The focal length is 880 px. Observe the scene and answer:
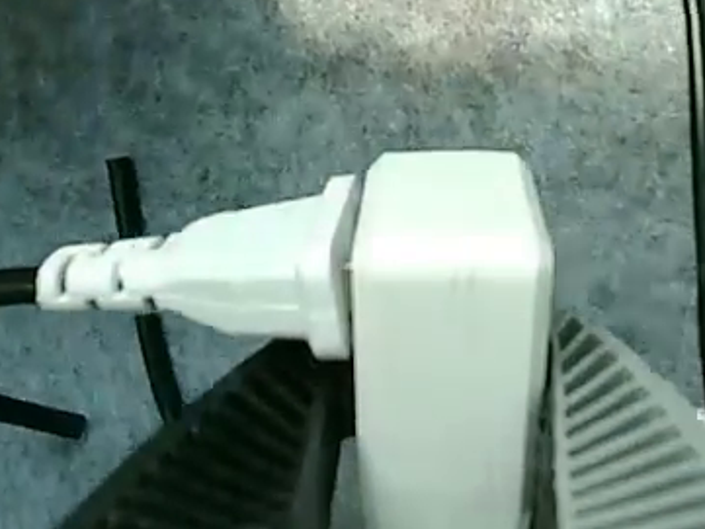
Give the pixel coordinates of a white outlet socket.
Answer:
(450, 321)

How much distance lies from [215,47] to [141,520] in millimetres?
104

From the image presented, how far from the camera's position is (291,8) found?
0.530 feet

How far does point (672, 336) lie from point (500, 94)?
0.047m

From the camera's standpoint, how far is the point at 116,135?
185 millimetres

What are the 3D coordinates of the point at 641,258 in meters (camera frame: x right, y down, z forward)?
(0.044, -0.001, 0.132)

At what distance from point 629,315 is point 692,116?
0.032 metres

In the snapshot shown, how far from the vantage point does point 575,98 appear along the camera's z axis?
0.445 feet

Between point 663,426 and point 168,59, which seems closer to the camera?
point 663,426

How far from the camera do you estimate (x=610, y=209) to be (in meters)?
0.134

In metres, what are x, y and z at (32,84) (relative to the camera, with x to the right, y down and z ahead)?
(-0.069, -0.039, 0.197)

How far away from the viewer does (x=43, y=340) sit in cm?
19.9

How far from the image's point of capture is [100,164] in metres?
0.188

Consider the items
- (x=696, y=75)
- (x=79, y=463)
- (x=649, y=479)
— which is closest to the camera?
(x=649, y=479)

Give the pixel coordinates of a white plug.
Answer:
(207,270)

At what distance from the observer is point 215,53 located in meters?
0.171

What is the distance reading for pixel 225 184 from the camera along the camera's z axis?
172 millimetres

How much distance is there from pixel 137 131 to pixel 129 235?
2.1 centimetres

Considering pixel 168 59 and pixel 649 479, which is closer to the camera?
pixel 649 479
